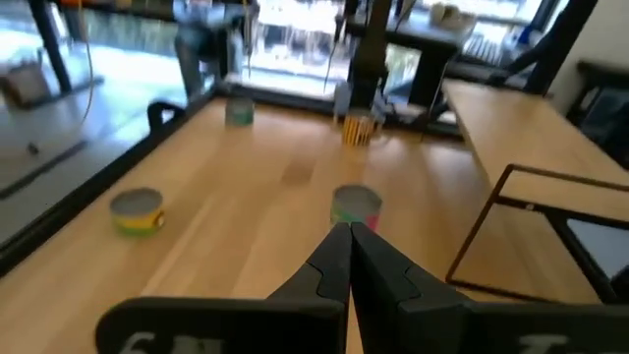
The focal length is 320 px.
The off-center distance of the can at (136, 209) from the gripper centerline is 243 millimeters left.
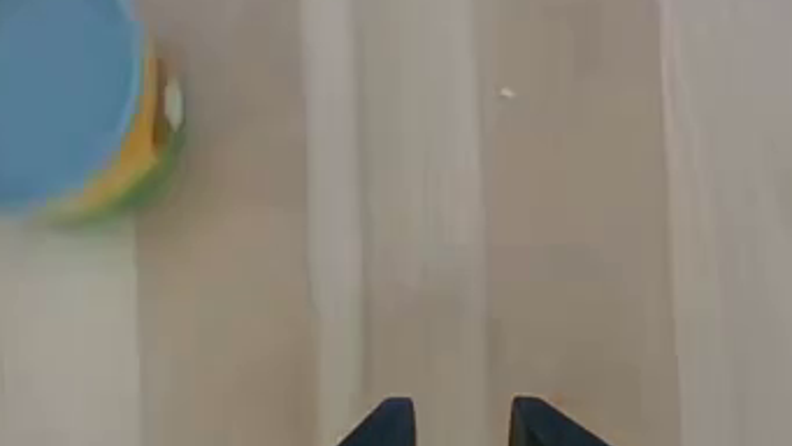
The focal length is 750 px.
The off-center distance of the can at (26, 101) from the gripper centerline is 95 millimeters left.
